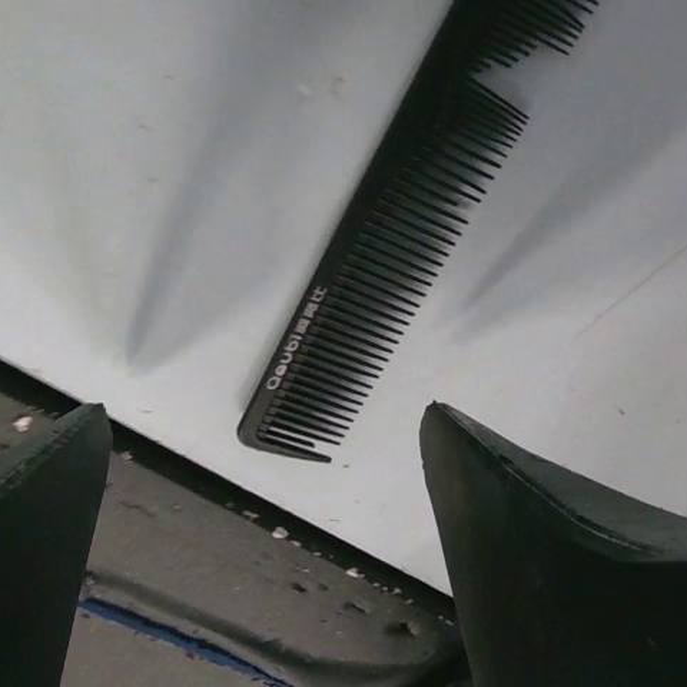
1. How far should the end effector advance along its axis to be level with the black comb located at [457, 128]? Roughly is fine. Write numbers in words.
Four centimetres.
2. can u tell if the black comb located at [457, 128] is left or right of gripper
Right.
